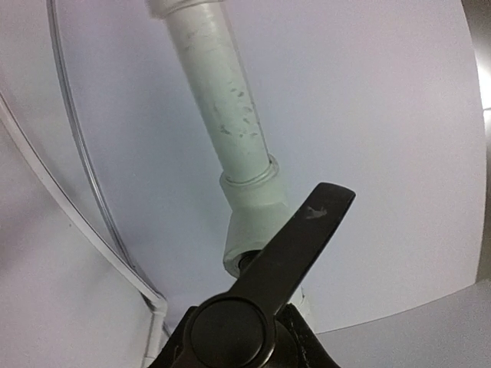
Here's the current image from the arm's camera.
How far is it, along the gripper's heading, from the fingertips to the white tee socket at <249, 218> in inches? Round it. Leave out the unit. 2
Wrist camera view: which way, up or down, to aim the gripper at the white tee socket at <249, 218>? up
